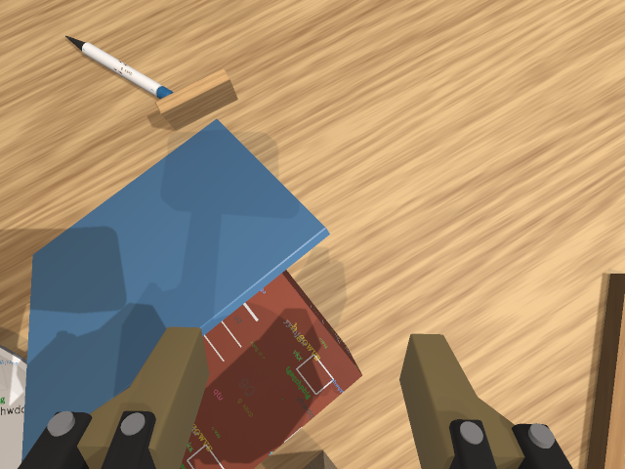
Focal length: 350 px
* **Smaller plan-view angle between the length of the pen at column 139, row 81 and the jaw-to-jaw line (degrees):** 29
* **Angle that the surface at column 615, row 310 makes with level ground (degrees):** 90
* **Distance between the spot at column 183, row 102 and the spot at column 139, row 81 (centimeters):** 5.0
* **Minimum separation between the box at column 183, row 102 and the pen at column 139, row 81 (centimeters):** 1.1
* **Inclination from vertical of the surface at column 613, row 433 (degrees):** 88
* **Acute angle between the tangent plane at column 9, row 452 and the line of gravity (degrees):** 90
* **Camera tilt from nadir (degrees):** 7
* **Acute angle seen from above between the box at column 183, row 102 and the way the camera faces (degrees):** 57
